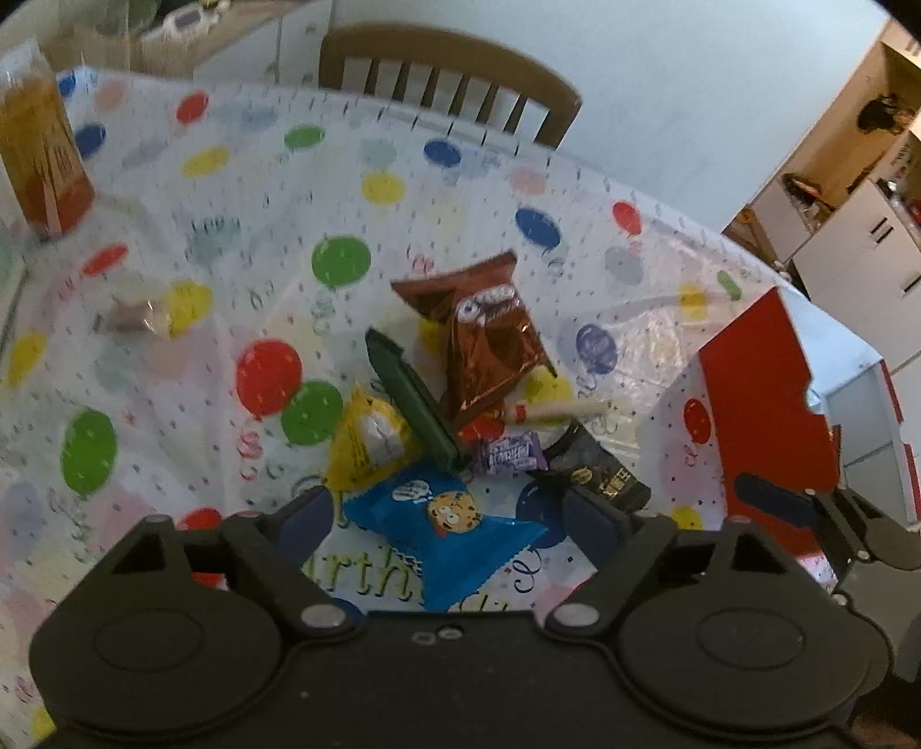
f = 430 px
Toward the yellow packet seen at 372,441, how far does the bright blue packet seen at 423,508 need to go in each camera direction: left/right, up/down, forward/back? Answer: 2.4 centimeters left, 2.9 centimeters up, 0.9 centimeters forward
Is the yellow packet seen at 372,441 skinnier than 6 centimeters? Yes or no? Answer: Yes
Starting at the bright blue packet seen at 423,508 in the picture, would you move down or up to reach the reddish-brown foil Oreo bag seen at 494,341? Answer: Up
